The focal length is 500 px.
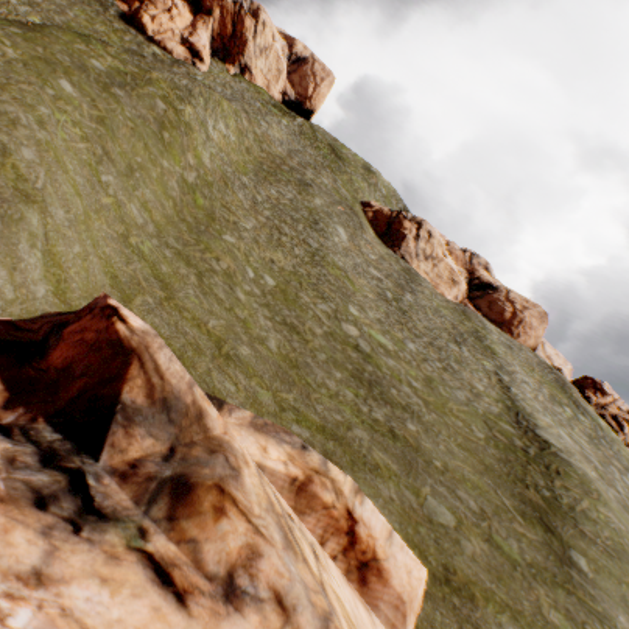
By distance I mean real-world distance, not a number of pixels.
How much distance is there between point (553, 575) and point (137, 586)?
17390 millimetres

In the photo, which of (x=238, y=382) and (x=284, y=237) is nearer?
(x=238, y=382)

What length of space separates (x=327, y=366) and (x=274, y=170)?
96.4ft

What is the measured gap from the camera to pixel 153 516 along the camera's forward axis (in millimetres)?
7509

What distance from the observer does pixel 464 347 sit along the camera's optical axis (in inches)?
1613

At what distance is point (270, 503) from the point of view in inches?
357

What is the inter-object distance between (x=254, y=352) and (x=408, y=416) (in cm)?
847

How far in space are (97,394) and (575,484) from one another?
25.6 metres

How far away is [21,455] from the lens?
23.5 ft

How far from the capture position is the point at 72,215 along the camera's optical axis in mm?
15303

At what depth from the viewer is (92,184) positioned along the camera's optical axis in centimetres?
1852

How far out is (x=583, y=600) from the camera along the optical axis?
19.0 m

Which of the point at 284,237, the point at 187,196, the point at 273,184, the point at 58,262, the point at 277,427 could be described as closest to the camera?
the point at 277,427

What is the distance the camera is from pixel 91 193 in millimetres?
18006

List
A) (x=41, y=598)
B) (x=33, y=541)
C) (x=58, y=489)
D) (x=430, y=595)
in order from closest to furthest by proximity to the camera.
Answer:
(x=41, y=598) → (x=33, y=541) → (x=58, y=489) → (x=430, y=595)

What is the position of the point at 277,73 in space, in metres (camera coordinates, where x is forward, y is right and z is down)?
(73.74, -5.74, -37.28)

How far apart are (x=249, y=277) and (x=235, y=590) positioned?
21.1 metres

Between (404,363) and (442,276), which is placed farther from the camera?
(442,276)

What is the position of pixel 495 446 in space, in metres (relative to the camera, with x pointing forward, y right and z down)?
(27.96, 9.06, 6.57)

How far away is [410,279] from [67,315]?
4211 centimetres

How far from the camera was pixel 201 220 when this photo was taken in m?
27.8

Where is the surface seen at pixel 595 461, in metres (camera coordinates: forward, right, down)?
(36.49, 17.93, 9.30)

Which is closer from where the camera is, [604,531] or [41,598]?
[41,598]
